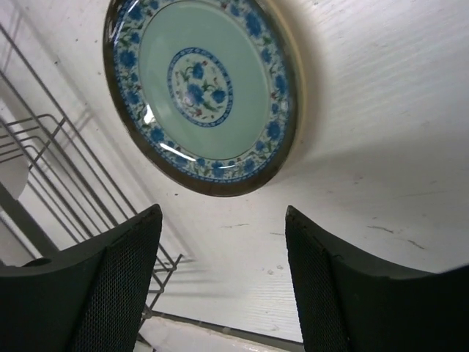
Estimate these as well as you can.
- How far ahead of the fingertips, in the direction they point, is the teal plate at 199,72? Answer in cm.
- 9.3 cm forward.
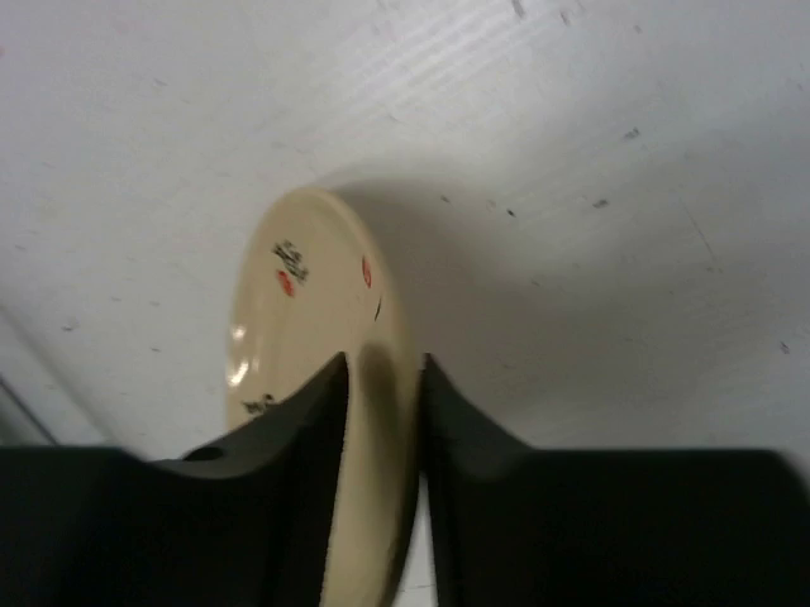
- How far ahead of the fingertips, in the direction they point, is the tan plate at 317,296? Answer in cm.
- 3.7 cm forward.
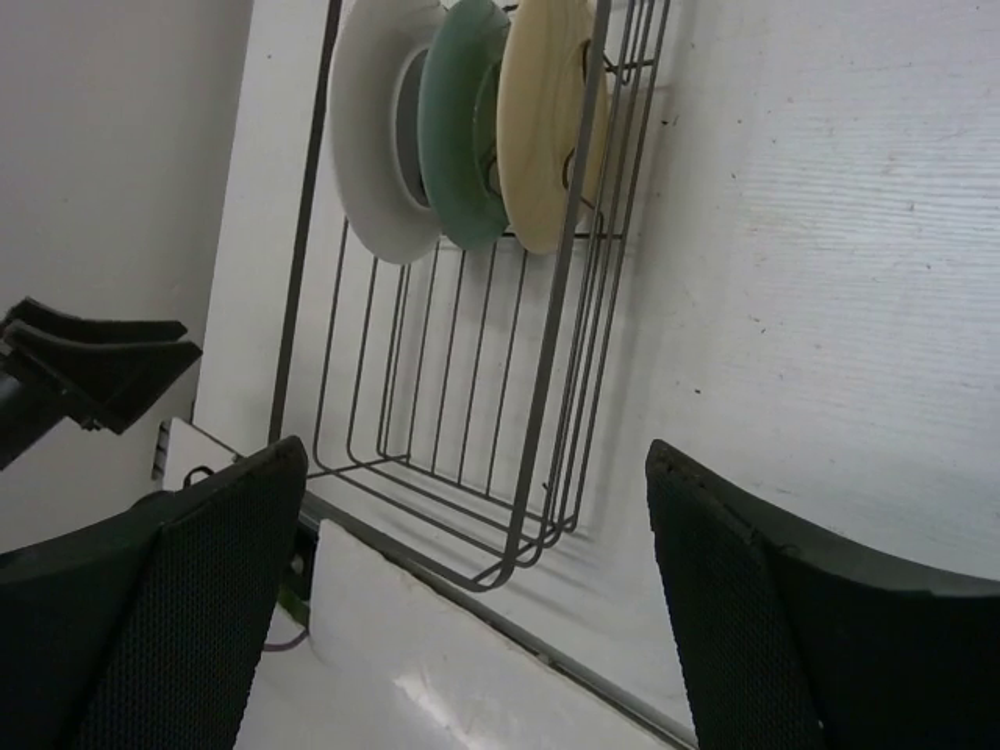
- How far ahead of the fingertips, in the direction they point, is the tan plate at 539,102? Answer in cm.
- 22.2 cm forward.
